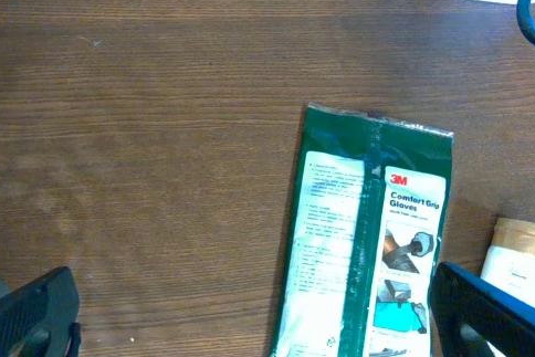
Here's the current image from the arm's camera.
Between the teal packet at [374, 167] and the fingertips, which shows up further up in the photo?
The teal packet at [374, 167].

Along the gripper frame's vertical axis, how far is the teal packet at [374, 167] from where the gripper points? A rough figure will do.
Down: 74 millimeters.

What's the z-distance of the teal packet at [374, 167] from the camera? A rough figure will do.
316 millimeters.

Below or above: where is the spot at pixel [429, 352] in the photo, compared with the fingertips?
Below.

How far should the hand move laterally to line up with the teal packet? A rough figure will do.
Right: 104 millimeters.

